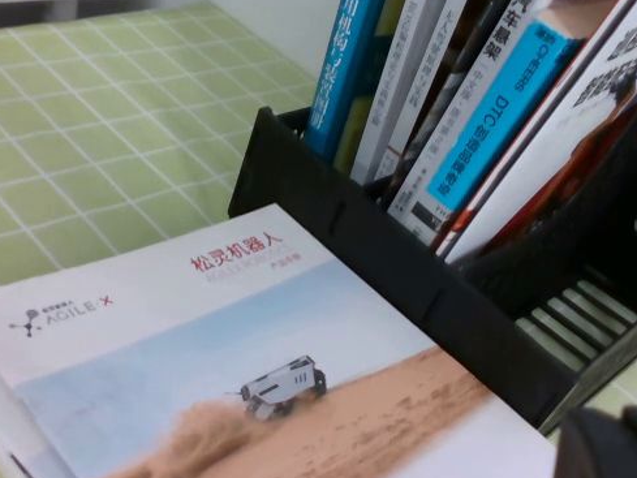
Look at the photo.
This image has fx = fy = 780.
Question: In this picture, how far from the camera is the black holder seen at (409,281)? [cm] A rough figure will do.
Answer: About 43 centimeters.

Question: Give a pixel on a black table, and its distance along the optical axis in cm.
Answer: Not found.

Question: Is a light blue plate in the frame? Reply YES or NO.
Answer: NO.

